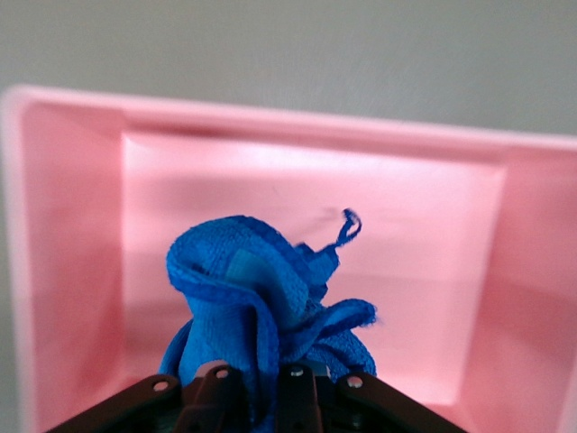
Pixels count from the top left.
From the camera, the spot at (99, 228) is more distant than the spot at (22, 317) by 59 mm.
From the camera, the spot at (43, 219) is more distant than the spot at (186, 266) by 71 mm.
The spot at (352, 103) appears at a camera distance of 263 mm.
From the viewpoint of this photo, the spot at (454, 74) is 258 mm away.
